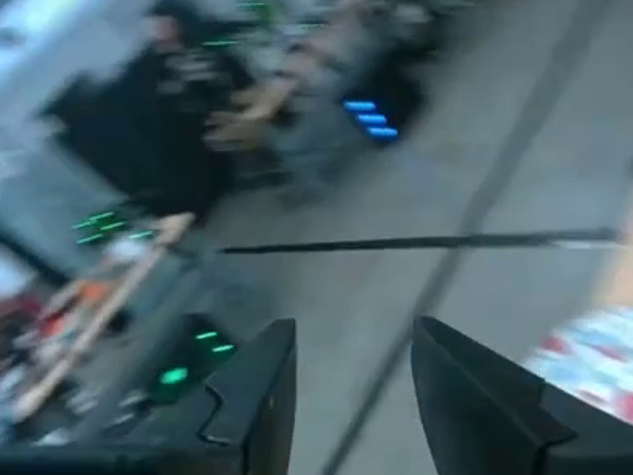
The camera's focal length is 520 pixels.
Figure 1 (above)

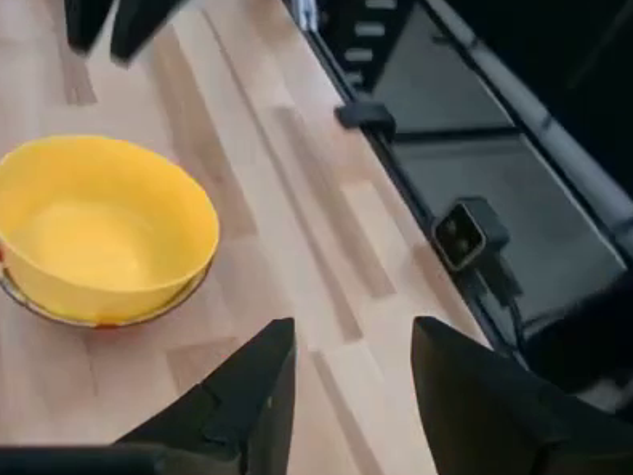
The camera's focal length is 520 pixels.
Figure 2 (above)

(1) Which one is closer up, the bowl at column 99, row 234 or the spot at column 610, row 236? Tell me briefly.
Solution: The bowl at column 99, row 234 is closer to the camera.
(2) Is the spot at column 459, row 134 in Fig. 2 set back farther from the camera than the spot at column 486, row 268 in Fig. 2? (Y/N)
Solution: Y
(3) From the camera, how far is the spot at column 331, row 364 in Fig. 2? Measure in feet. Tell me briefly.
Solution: Close to 1.1 feet.
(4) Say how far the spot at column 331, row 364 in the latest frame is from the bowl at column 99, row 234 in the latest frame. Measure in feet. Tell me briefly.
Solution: I'd say 0.6 feet.
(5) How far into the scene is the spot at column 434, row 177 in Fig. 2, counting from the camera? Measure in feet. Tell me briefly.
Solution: 6.1 feet, roughly.
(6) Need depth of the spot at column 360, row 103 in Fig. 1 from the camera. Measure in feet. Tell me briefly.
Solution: I'd say 11.3 feet.
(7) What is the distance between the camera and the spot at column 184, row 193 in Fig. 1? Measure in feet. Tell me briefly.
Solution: 11.7 feet, roughly.
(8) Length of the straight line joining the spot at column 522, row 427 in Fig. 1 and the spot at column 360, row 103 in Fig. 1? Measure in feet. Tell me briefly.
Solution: About 11.5 feet.
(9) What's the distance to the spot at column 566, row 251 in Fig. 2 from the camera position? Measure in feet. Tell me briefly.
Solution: The spot at column 566, row 251 in Fig. 2 sits about 6.0 feet away.
